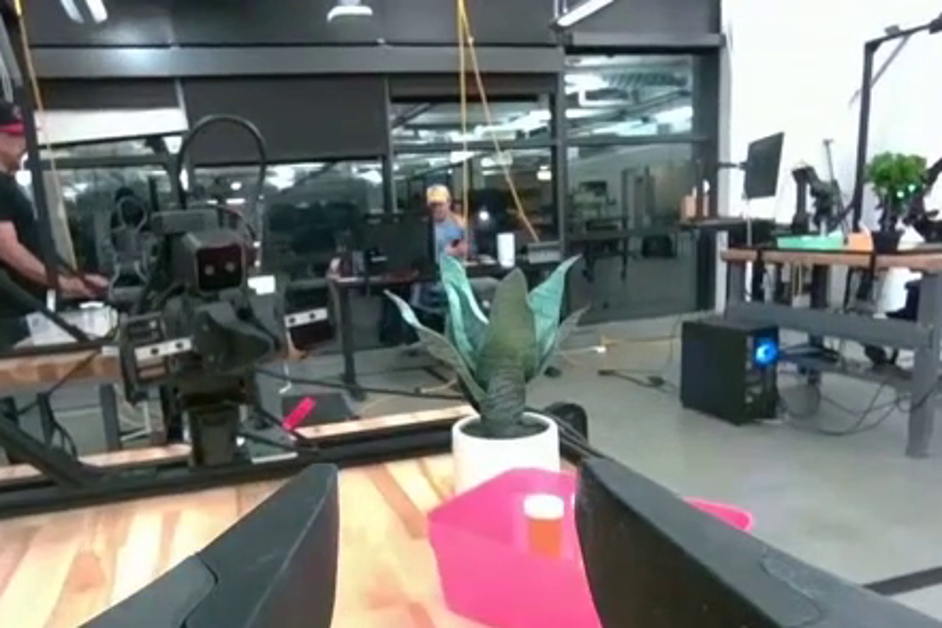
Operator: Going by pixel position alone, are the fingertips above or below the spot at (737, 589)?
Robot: The fingertips appear above the spot at (737, 589) in the image.
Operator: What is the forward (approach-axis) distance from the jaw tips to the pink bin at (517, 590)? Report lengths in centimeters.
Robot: About 26.5 cm along the axis.
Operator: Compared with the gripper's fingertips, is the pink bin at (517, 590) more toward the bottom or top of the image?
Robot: The pink bin at (517, 590) is closer to the bottom edge than the gripper's fingertips.
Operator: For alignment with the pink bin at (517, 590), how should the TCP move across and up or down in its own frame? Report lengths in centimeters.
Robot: It's 5.8 cm to the right and 21.8 cm down.
